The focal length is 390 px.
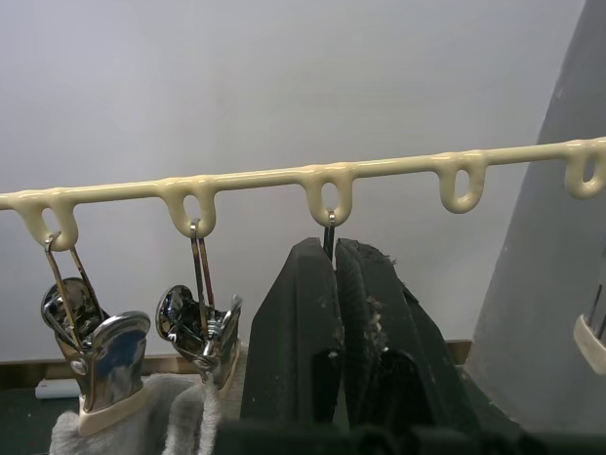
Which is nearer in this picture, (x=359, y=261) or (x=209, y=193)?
(x=359, y=261)

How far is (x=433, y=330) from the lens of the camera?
69 mm

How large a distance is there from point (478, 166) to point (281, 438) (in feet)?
0.392

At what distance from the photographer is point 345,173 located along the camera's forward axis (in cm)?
12.6

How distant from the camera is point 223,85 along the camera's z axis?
25.69 inches

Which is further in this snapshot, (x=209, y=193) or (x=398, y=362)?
(x=209, y=193)

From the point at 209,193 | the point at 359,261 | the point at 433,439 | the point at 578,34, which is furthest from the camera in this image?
the point at 578,34

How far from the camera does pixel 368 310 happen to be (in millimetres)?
68

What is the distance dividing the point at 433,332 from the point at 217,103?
666 millimetres

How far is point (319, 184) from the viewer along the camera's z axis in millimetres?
128

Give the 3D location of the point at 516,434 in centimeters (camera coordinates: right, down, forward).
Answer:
(2.7, 2.6, 4.8)

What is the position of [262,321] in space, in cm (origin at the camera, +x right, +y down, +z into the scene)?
(-0.7, 1.7, 7.0)

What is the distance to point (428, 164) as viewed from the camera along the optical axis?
13.7 cm

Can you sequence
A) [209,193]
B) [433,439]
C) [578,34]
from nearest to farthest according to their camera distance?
[433,439] → [209,193] → [578,34]

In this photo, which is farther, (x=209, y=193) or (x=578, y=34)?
(x=578, y=34)

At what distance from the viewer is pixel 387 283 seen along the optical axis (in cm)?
7.5

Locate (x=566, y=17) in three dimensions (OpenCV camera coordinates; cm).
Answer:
(44.3, -35.4, 64.0)

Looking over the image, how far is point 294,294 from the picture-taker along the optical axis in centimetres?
7.2

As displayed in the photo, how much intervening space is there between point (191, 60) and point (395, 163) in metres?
0.592

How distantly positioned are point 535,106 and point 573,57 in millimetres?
94

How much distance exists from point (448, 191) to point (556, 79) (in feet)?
2.391

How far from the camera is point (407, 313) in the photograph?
6.8 centimetres

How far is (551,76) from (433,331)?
0.803m
